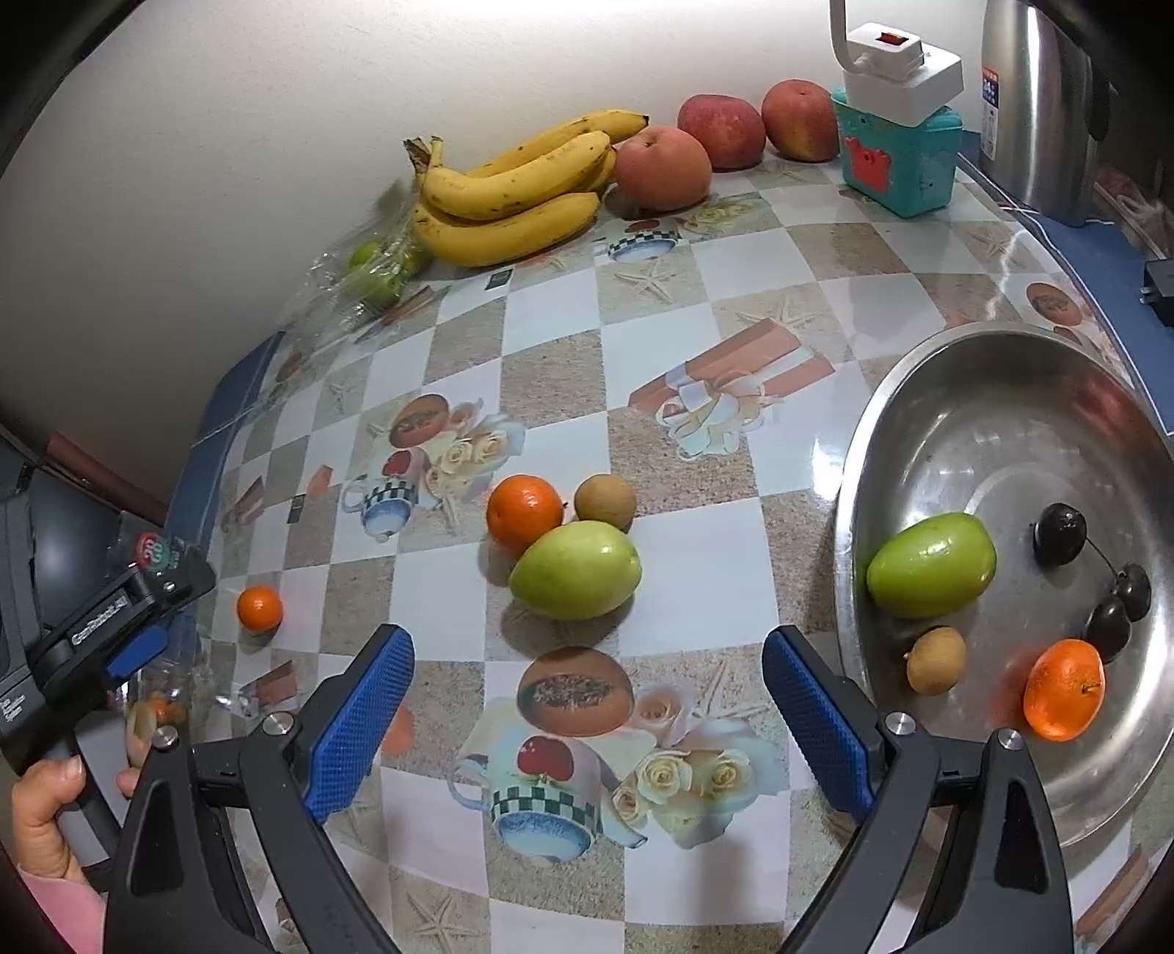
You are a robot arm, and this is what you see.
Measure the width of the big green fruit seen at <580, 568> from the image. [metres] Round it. 0.05 meters
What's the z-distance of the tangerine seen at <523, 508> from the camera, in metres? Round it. 0.19 meters
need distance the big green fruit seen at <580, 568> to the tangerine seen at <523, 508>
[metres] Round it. 0.04 meters
